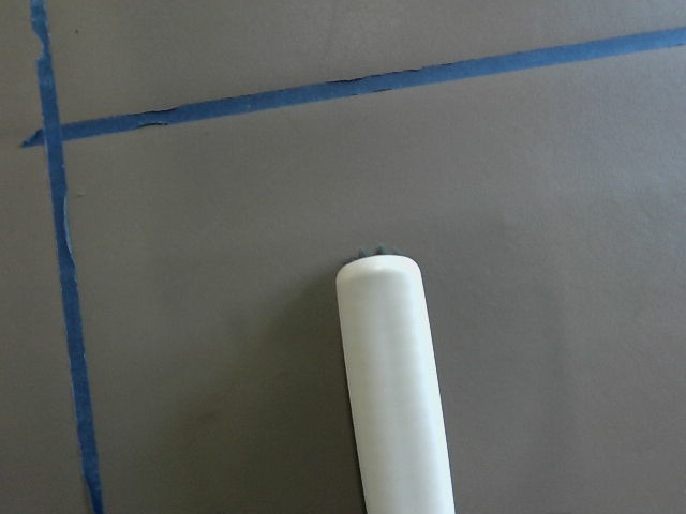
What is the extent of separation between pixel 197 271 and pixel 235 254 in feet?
0.077

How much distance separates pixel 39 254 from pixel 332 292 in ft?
0.560

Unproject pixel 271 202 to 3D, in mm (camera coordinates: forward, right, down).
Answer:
(283, -42, -30)

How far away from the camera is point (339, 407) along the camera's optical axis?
0.278m

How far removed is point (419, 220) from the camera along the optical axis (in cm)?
28.0

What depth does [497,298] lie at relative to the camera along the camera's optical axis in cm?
27.8

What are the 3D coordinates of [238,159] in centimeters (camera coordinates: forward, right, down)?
(28.4, -6.1, -5.5)

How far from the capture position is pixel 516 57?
0.283 meters

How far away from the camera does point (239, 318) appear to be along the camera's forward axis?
0.281 metres

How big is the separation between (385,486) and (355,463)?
6.3cm

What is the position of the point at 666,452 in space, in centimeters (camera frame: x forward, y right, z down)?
(27.2, 17.7, 10.9)

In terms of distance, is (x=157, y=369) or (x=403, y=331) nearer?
(x=403, y=331)

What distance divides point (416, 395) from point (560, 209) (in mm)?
140

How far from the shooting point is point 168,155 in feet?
0.936

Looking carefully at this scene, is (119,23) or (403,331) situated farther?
(119,23)

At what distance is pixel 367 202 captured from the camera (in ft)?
0.924

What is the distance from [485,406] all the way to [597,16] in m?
0.231

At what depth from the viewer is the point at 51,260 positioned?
285 millimetres

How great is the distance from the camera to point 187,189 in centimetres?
28.4

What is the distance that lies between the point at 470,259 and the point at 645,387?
119 mm
